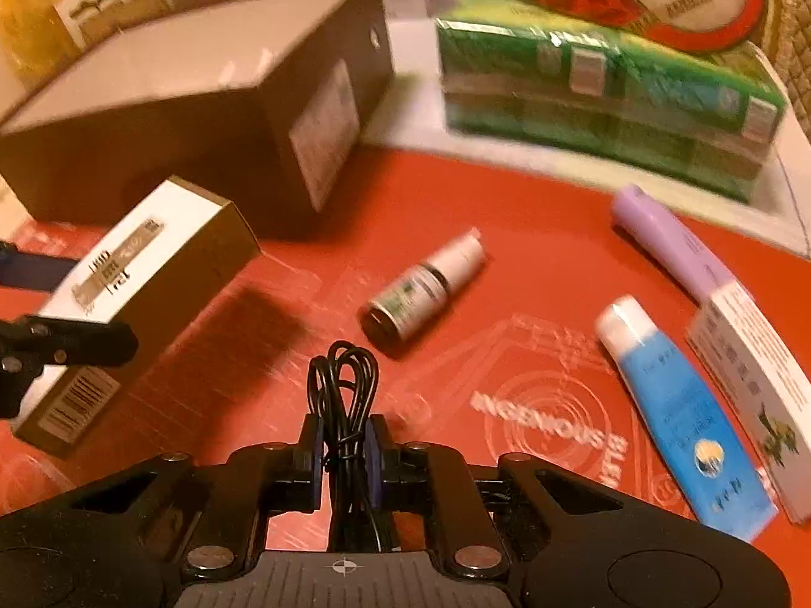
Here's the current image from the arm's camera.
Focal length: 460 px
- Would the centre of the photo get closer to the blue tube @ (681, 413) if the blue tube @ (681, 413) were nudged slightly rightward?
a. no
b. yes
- a
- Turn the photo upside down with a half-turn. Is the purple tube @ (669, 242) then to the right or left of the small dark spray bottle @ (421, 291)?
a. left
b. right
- a
